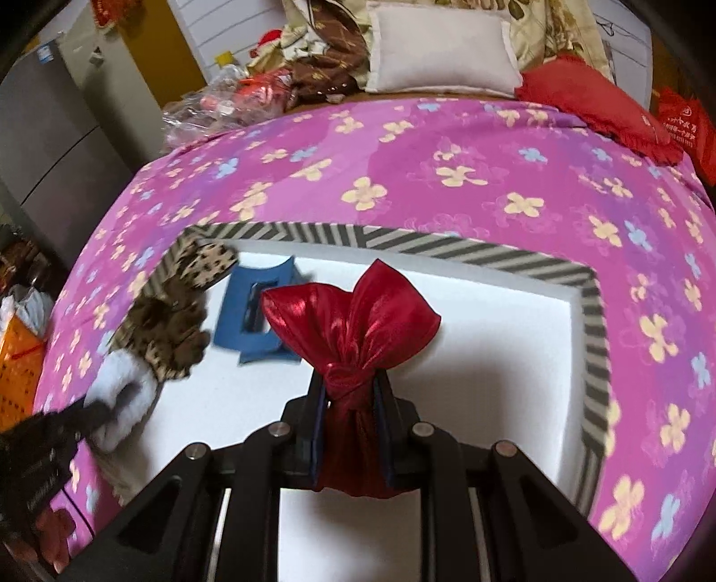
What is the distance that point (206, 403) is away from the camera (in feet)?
0.534

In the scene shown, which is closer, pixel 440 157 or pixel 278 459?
pixel 278 459

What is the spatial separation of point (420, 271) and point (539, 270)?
0.251ft

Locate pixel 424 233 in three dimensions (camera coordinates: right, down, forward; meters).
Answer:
(0.045, -0.041, 0.147)

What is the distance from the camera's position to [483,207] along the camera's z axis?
0.653ft

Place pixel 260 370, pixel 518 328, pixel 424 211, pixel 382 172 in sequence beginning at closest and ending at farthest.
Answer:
pixel 518 328, pixel 260 370, pixel 424 211, pixel 382 172

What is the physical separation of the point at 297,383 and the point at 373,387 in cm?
6.8

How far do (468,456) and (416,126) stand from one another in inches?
14.14

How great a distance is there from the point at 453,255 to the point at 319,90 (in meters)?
0.671

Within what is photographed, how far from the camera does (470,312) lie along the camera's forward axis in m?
0.152

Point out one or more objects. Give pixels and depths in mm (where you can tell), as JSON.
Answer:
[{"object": "orange basket", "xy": [18, 353]}, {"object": "red satin bow", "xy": [353, 318], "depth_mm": 113}]

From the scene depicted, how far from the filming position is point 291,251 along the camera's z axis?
205 mm

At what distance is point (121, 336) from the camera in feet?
0.585

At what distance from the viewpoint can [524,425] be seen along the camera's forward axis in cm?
11.1

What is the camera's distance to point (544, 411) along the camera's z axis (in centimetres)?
11.0

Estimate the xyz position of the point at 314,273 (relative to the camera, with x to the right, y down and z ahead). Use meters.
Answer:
(-0.023, -0.024, 0.197)

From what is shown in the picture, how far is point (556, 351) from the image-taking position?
0.124 m

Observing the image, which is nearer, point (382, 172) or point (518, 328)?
point (518, 328)
